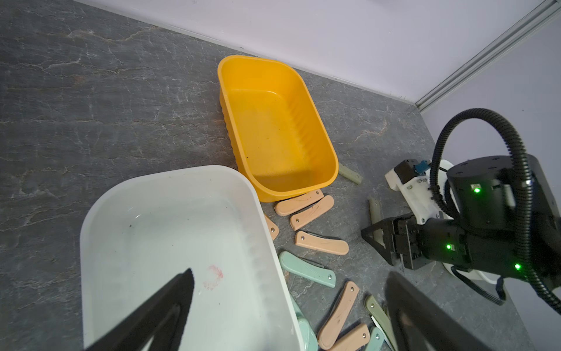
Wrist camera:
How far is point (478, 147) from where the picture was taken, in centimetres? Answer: 61.0 centimetres.
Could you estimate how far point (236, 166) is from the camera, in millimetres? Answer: 326 millimetres.
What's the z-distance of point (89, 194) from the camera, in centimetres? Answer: 23.4 centimetres.
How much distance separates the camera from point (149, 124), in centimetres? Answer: 29.6 centimetres.
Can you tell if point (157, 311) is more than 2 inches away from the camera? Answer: Yes.
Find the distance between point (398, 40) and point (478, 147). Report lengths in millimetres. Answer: 402 millimetres.
